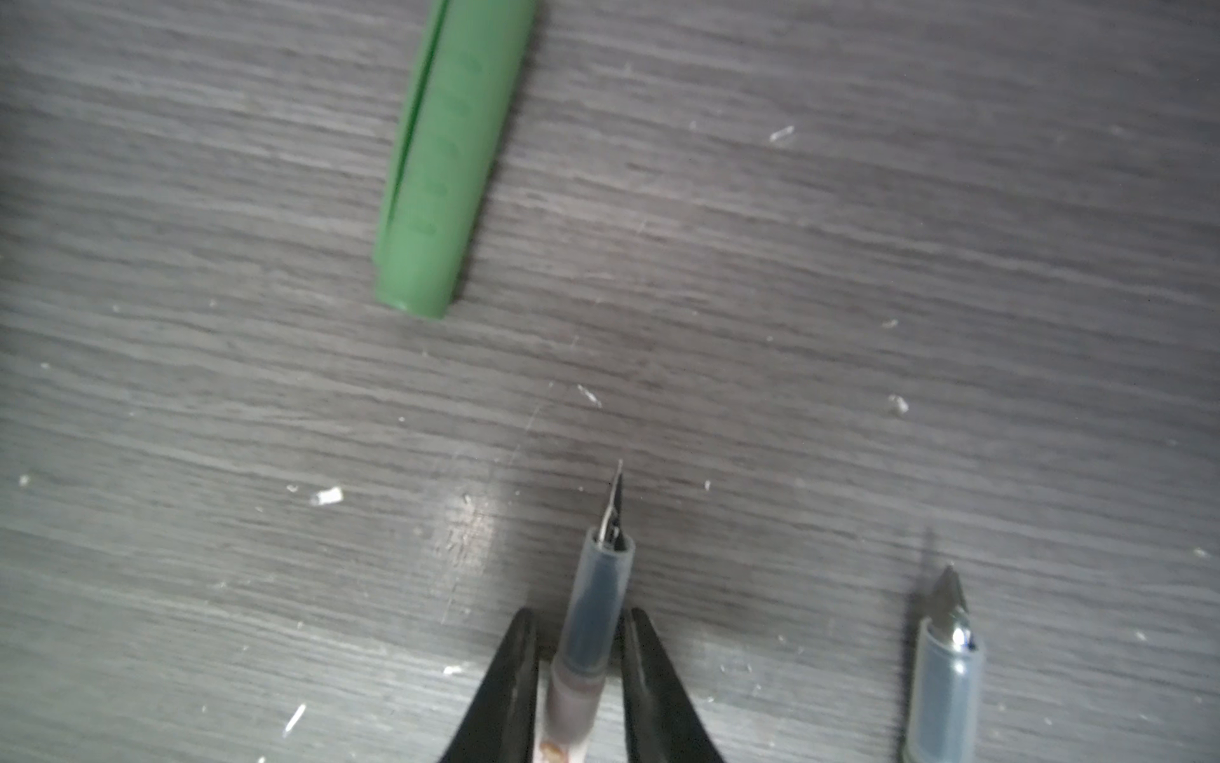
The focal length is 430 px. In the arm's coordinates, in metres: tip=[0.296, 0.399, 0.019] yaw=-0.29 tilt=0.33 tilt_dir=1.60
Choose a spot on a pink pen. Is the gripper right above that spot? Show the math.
Pink pen: at (595, 628)
Spot straight below the gripper: (577, 630)
Error right in the picture ≈ 0.004 m
Error up in the picture ≈ 0.004 m
Picture right, in the arm's axes = (cos(yaw), sin(yaw)) = (cos(-0.29), sin(-0.29)) = (0.958, -0.286)
Picture up, in the arm's axes = (-sin(yaw), cos(yaw)) = (0.286, 0.958)
Move = error right × picture right + error up × picture up = 0.004 × (0.958, -0.286) + 0.004 × (0.286, 0.958) = (0.005, 0.003) m
Goal = tip + move = (0.296, 0.399) + (0.005, 0.003) = (0.301, 0.402) m
Length of the move = √(0.005² + 0.003²) = 0.006 m
Lined up (within 0.02 m)? 0.006 < 0.02, so yes
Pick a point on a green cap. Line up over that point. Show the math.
Green cap: at (436, 166)
Spot straight below the gripper: (577, 630)
Error right in the picture ≈ -0.023 m
Error up in the picture ≈ 0.088 m
Picture right, in the arm's axes = (cos(yaw), sin(yaw)) = (cos(-0.29), sin(-0.29)) = (0.958, -0.286)
Picture up, in the arm's axes = (-sin(yaw), cos(yaw)) = (0.286, 0.958)
Move = error right × picture right + error up × picture up = -0.023 × (0.958, -0.286) + 0.088 × (0.286, 0.958) = (0.003, 0.091) m
Goal = tip + move = (0.296, 0.399) + (0.003, 0.091) = (0.299, 0.490) m
Length of the move = √(0.003² + 0.091²) = 0.091 m
Lined up to begin with (within 0.02 m)? 0.091 ≥ 0.02, so no
